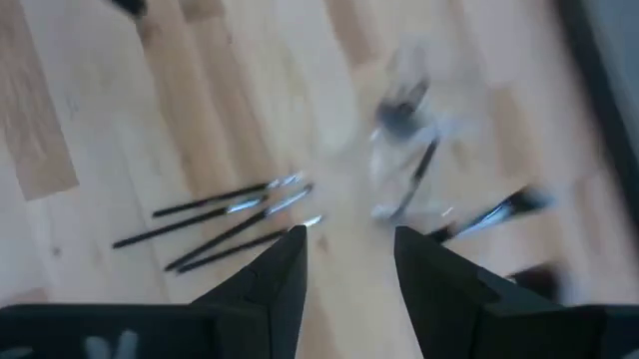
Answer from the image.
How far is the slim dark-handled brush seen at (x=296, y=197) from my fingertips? About 0.193 m from the slim dark-handled brush seen at (x=296, y=197).
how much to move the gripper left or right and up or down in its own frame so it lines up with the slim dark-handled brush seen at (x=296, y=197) The alignment correction needed for the slim dark-handled brush seen at (x=296, y=197) in the gripper's own frame is 0.033 m to the left and 0.064 m down.
